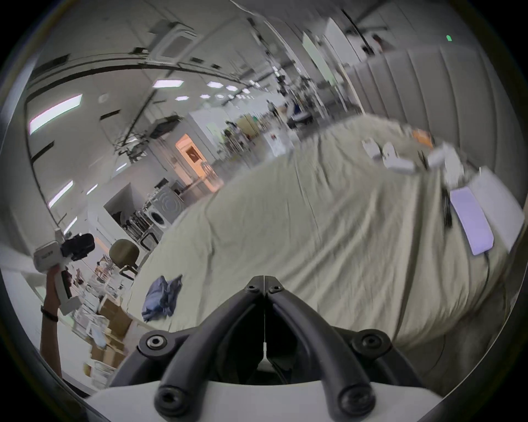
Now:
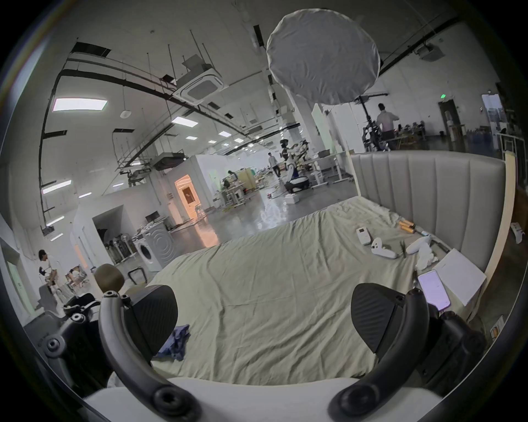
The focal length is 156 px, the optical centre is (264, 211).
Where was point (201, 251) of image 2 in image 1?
[202, 200]
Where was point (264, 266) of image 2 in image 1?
[258, 197]
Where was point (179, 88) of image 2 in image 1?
[151, 53]
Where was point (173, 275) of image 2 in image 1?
[176, 229]
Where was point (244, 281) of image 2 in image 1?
[236, 216]
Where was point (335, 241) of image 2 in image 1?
[338, 158]
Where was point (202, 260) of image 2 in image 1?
[201, 207]
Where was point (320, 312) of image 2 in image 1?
[319, 242]
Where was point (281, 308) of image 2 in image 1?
[271, 240]
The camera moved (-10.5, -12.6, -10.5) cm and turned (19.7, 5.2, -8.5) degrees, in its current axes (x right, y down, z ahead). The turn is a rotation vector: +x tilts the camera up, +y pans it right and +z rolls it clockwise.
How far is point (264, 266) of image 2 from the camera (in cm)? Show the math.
In image 1: (258, 197)
Lens distortion: small
Without the rotation = (258, 197) rotated by (-19.7, -5.2, 8.5) degrees = (241, 250)
Disparity in x = 241 - 264 = -23 px
Pixels from centre = 241 - 264 = -23 px
Depth = (focal length * move right - pixels from centre * move ahead) / disparity = (156 * (-10.5) - (-23) * (-10.5)) / (-23) = (-1638 - 241.5) / (-23) = -1879.5 / (-23) = 81.7 cm
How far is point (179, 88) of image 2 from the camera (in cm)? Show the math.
In image 1: (151, 53)
Lens distortion: too large to triangulate
Depth by eye ≈ 221.0 cm
